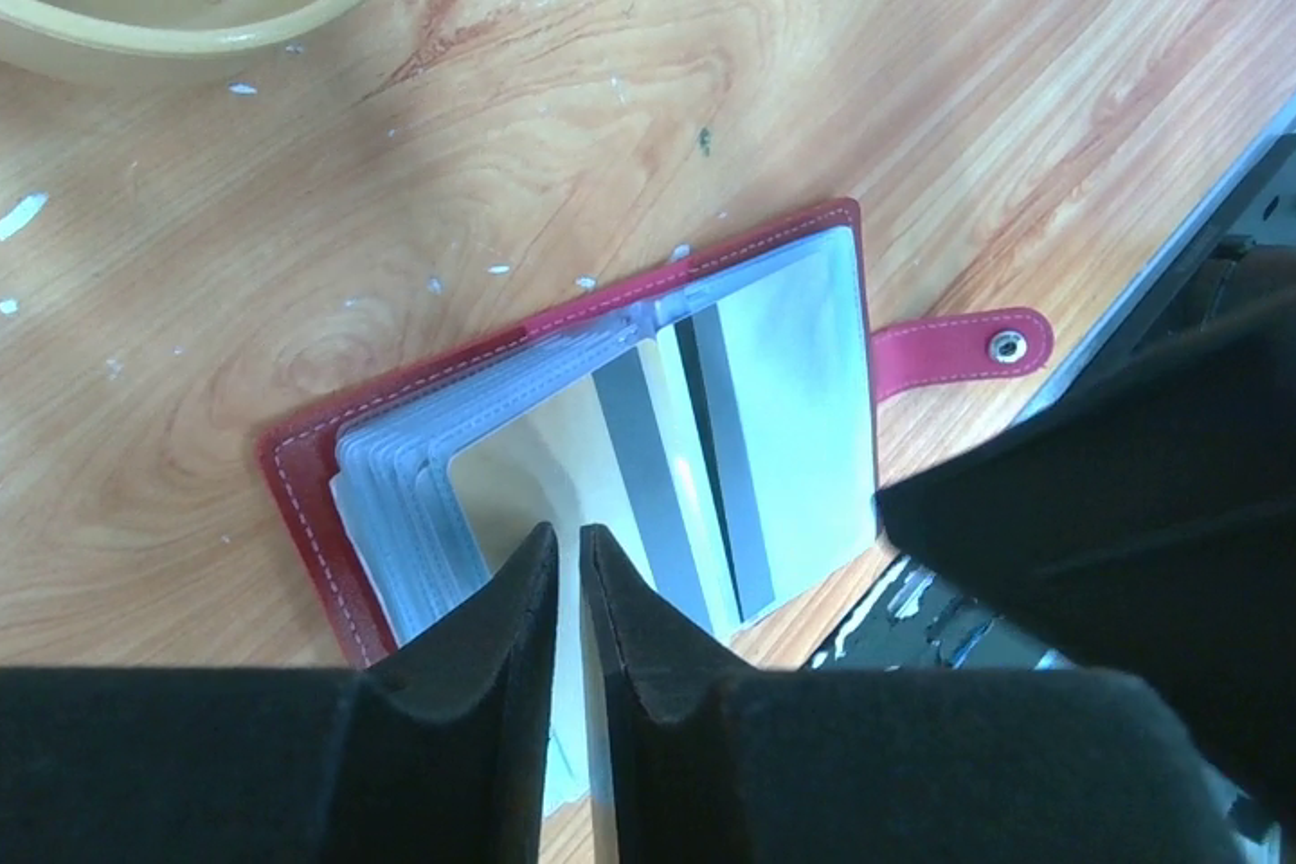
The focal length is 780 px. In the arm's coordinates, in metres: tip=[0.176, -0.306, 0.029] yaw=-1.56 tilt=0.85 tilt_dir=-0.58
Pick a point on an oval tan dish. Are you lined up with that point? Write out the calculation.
Oval tan dish: pixel (105, 44)
Going straight down, the gripper lands at: (505, 505)
Offset right in the image ~ -0.070 m
Offset up in the image ~ 0.072 m
Image right, in the arm's axes = (cos(yaw), sin(yaw)) = (cos(-1.56), sin(-1.56)) = (0.011, -1.000)
Image up, in the arm's axes = (-sin(yaw), cos(yaw)) = (1.000, 0.011)
Move = offset right * image right + offset up * image up = -0.070 * (0.011, -1.000) + 0.072 * (1.000, 0.011) = (0.071, 0.071) m
Goal = tip + move = (0.176, -0.306) + (0.071, 0.071) = (0.247, -0.235) m
Length of the move = sqrt(0.071**2 + 0.071**2) = 0.100 m
Lined up (within 0.02 m)? 0.100 >= 0.02, so no
